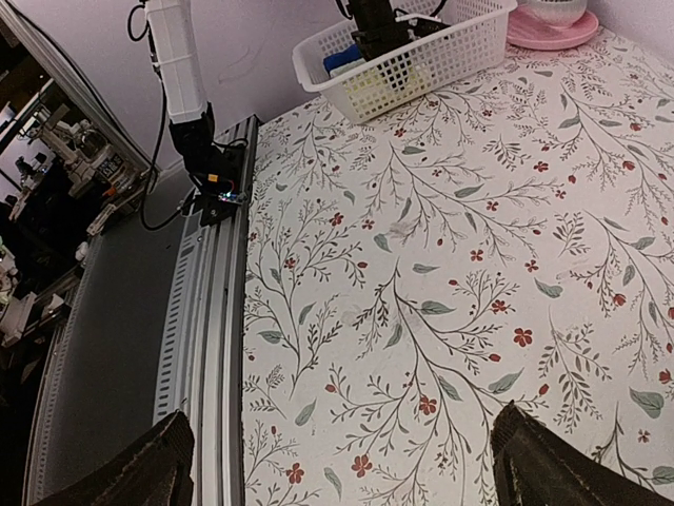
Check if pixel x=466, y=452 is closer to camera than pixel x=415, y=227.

Yes.

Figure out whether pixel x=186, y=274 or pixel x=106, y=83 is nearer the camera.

pixel x=186, y=274

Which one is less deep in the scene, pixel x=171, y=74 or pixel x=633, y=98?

pixel x=633, y=98

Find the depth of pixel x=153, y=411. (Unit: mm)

380

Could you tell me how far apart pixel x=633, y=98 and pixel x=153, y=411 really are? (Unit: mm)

743

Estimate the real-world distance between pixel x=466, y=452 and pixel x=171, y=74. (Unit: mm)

560

